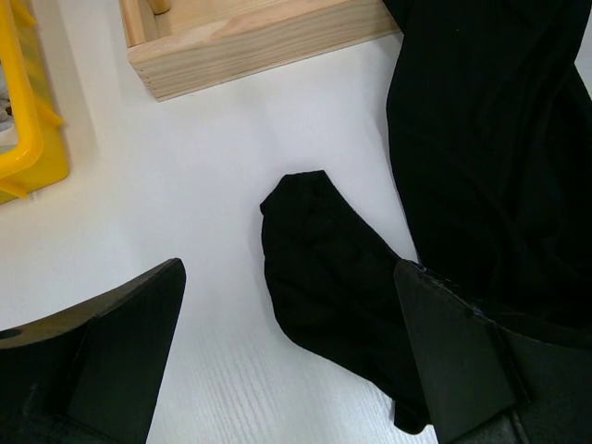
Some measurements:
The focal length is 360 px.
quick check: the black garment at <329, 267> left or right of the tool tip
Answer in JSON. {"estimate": "right"}
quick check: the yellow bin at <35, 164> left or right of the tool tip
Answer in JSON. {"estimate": "left"}
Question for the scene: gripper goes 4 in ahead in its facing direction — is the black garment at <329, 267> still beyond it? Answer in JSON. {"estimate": false}
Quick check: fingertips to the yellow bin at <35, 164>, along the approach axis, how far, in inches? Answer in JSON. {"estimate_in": 5.4}
